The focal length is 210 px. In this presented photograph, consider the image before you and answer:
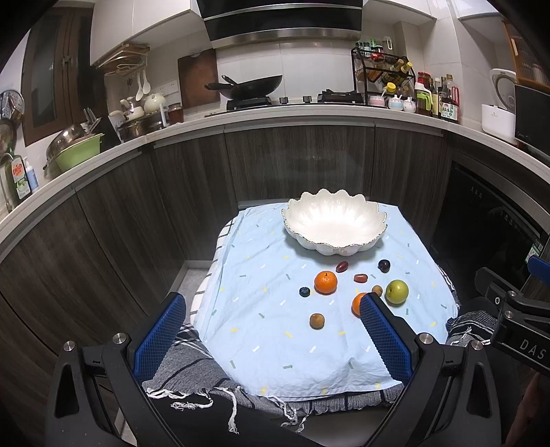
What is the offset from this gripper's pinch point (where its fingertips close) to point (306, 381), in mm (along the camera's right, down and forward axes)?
(53, 194, 136)

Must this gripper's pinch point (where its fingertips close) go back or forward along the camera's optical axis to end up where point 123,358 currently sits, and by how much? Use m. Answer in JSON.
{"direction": "back", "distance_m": 0.079}

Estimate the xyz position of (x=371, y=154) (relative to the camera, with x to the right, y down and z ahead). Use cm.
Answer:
(40.0, -32.0, 74.8)

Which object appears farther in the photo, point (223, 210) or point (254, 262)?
point (223, 210)

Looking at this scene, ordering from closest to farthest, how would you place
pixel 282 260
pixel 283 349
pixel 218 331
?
pixel 283 349 < pixel 218 331 < pixel 282 260

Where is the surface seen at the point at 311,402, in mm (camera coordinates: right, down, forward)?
(65, 279, 265)

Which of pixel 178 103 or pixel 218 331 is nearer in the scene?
pixel 218 331

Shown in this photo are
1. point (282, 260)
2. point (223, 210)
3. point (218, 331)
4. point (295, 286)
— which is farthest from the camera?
point (223, 210)

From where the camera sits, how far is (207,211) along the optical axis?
0.968 m

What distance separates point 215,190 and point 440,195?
3.520 ft

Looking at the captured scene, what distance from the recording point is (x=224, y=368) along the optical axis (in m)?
0.293

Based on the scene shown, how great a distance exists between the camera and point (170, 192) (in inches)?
36.21

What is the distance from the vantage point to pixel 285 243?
564mm

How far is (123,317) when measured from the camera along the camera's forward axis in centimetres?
62.2

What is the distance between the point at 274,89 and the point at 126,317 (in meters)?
1.232

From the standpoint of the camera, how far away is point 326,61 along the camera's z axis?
3.077 feet

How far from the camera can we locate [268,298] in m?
0.415

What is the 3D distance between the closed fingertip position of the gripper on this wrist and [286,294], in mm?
306

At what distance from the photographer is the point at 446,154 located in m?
0.670

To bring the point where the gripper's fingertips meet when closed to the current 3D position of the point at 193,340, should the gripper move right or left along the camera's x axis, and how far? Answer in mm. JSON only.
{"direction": "left", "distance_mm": 134}

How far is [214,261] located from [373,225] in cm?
44.6

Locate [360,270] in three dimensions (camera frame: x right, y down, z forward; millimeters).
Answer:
(203, 83, 454)

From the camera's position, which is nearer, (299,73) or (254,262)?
(254,262)

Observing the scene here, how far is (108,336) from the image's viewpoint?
0.519 m

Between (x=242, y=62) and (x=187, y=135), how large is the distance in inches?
27.75

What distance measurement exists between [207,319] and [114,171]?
0.651 metres

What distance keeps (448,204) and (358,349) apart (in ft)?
2.848
